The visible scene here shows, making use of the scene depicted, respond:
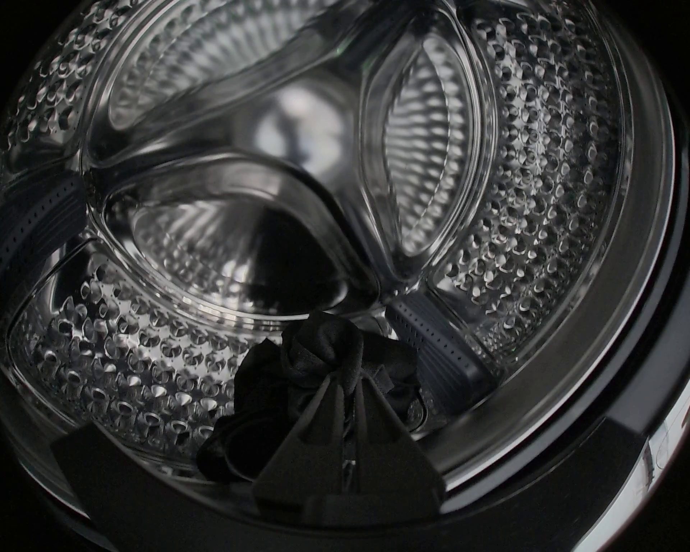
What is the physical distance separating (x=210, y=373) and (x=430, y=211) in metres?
0.348

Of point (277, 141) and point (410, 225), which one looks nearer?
point (277, 141)

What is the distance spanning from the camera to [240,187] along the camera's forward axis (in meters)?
0.140

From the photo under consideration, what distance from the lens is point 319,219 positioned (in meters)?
0.177

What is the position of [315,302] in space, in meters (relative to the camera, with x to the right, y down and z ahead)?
(-0.040, 0.037, 0.255)

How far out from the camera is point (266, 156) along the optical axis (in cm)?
13.0

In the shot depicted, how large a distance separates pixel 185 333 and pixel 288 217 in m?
0.188

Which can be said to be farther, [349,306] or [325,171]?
[349,306]

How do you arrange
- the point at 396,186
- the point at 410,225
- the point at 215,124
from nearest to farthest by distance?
the point at 215,124, the point at 396,186, the point at 410,225

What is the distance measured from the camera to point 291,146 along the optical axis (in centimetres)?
13.1

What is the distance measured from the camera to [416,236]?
251 millimetres

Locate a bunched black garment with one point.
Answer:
(316,353)

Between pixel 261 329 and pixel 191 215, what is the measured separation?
16.9 cm

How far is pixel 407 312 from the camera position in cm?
23.7

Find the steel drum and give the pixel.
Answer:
(502, 180)

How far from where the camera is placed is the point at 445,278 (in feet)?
0.874

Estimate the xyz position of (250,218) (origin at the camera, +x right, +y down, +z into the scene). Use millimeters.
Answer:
(-89, -54, 162)

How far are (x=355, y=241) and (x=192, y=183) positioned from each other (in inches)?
6.73

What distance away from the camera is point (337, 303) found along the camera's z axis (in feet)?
0.864
